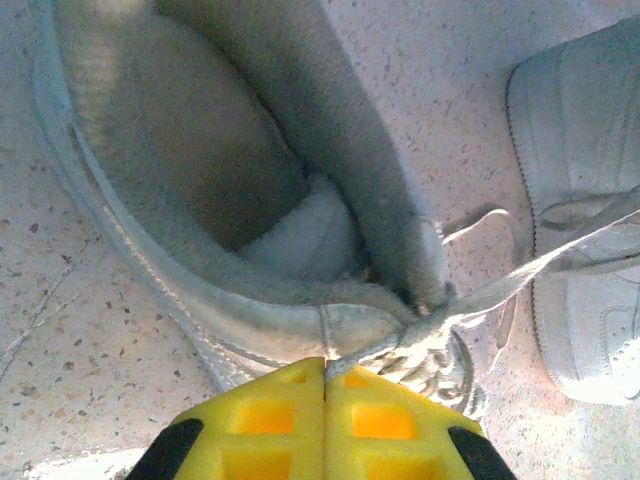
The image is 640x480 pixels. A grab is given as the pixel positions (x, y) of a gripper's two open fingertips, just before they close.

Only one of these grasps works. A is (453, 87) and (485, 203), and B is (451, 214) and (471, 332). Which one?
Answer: B

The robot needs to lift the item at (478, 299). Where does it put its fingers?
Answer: [[447, 247], [448, 317]]

